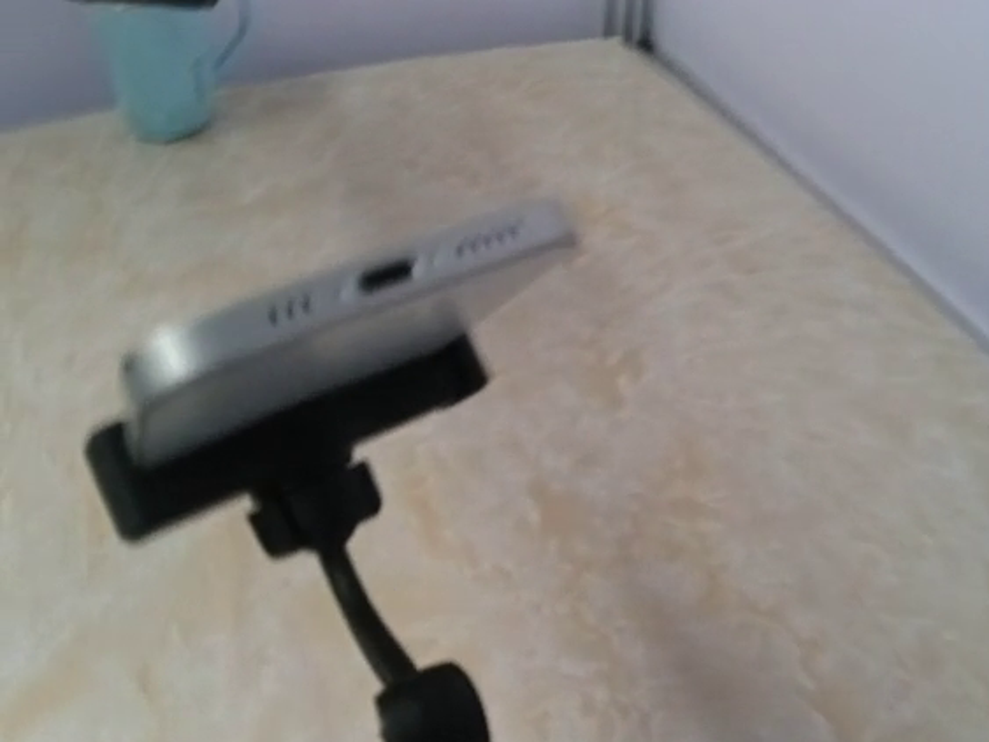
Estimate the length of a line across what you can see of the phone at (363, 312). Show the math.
Real span ≈ 6.7 cm
Edges: (129, 410), (571, 226)
Span in pixels = √((571 - 129)² + (410 - 226)²) = 479 px
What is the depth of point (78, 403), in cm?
41.8
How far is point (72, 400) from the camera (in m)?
0.419
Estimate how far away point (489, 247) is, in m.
0.124
